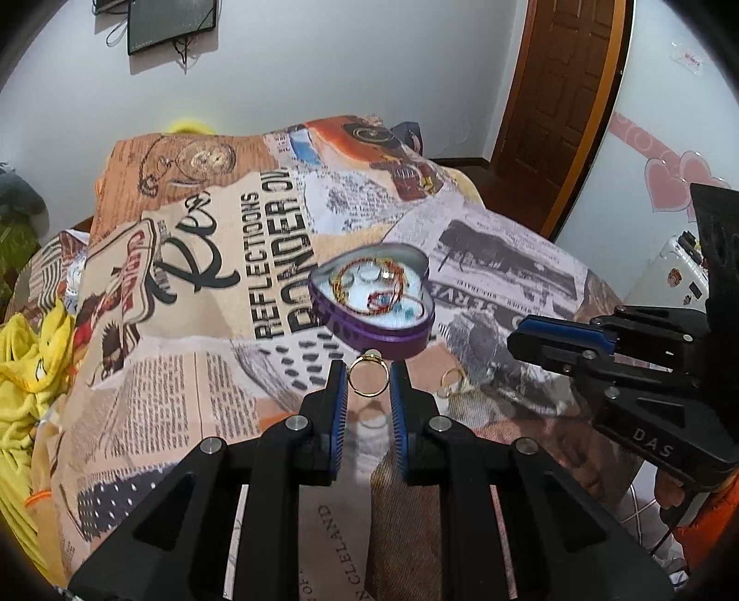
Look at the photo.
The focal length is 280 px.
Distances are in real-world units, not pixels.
Could you work out the distance between pixel column 564, row 297 and pixel column 396, row 88? Answer in a sentence.
As the crow flies, pixel column 564, row 297 to pixel column 396, row 88 is 156.7 cm.

What's the range from the camera to pixel column 317, row 86? Answer in a sentence.
Seen from the camera, pixel column 317, row 86 lies at a depth of 109.6 cm.

camera to pixel column 352, row 342 longer than camera to pixel column 215, row 226? Return a boolean.
False

how far away is pixel column 258, row 402 from the camera in this shot
Answer in a sentence.
The distance from the camera to pixel column 258, row 402 is 15.6 cm.

